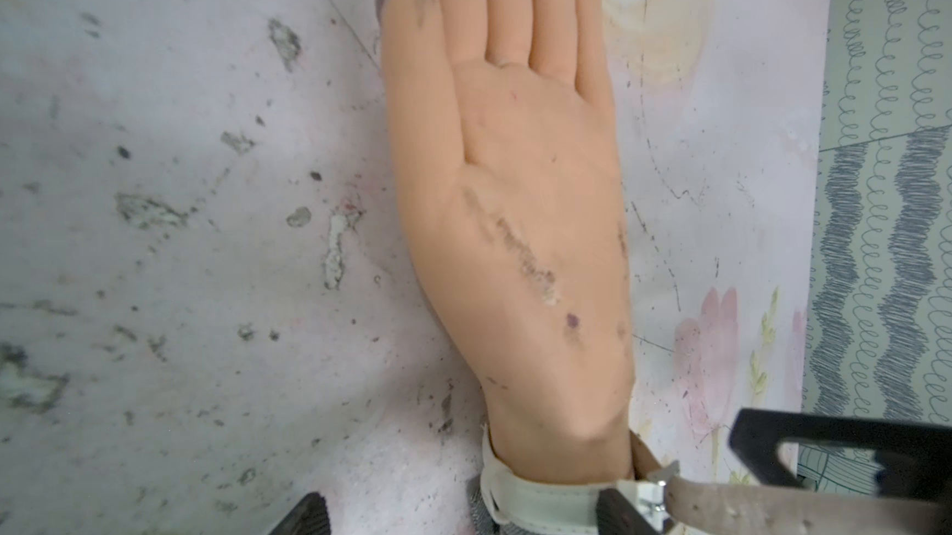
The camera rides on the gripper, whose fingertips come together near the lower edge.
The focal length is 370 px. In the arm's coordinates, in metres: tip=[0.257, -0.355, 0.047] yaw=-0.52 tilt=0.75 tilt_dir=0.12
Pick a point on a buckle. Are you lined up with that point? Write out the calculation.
Buckle: at (652, 489)
Where the gripper would land if lowered vertically: (407, 468)
Error right in the picture ≈ 0.048 m
Error up in the picture ≈ 0.000 m
Picture right, in the arm's axes = (cos(yaw), sin(yaw)) = (cos(-0.52), sin(-0.52)) = (0.868, -0.497)
Picture up, in the arm's axes = (-sin(yaw), cos(yaw)) = (0.497, 0.868)
Move = error right * picture right + error up * picture up = 0.048 * (0.868, -0.497) + 0.000 * (0.497, 0.868) = (0.042, -0.024) m
Target = tip + move = (0.257, -0.355) + (0.042, -0.024) = (0.299, -0.379) m
Distance to move = sqrt(0.042^2 + (-0.024)^2) = 0.048 m
Lined up (within 0.02 m)? 0.048 >= 0.02, so no
